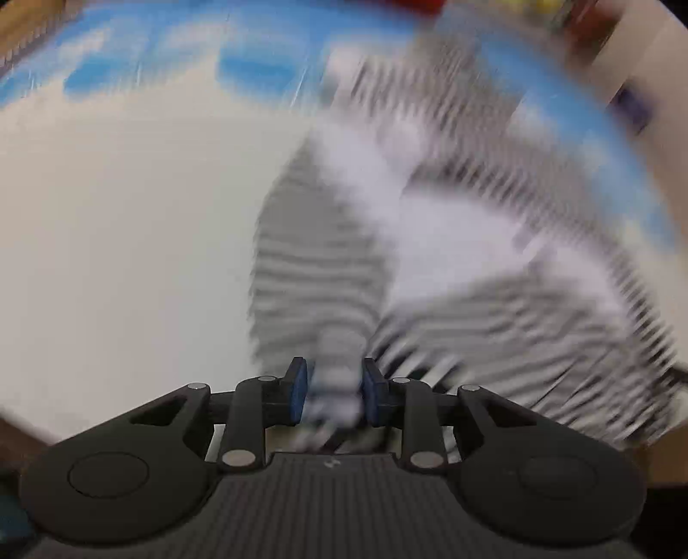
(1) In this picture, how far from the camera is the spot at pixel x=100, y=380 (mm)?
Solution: roughly 174mm
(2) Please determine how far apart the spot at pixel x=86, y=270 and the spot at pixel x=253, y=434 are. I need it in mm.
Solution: roughly 235mm
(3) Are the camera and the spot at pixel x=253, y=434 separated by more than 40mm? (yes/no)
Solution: yes
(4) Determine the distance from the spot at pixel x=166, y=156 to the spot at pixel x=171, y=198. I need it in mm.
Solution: roughly 63mm
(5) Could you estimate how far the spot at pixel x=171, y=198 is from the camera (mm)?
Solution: roughly 253mm
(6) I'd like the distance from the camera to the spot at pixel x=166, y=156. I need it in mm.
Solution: roughly 275mm
